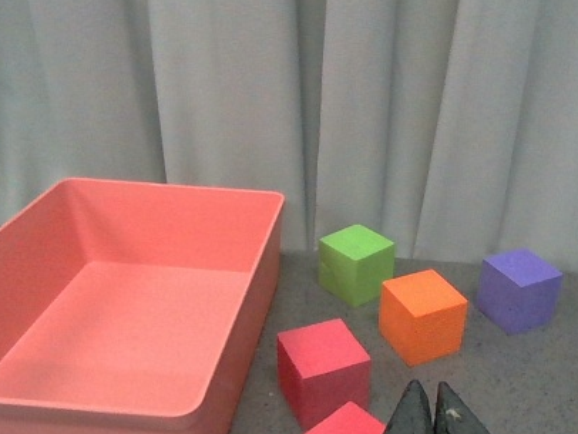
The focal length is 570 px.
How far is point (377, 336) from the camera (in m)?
0.581
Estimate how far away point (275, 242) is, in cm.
58.4
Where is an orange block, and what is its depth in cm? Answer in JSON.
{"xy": [423, 310], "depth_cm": 51.5}
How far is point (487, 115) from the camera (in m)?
0.599
